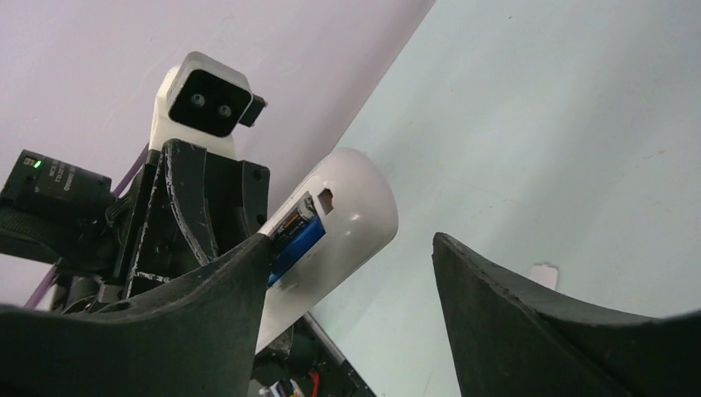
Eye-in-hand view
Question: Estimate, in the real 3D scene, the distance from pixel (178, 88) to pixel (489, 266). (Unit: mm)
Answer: I get 203mm.

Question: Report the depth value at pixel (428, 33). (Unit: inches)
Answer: Maybe 27.7in.

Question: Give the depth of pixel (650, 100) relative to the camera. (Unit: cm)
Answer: 41.2cm or so.

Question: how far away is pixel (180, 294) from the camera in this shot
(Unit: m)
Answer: Around 0.083m.

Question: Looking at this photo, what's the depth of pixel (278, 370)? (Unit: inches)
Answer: It's 17.7in away.

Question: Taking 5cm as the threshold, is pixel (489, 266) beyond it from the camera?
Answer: yes

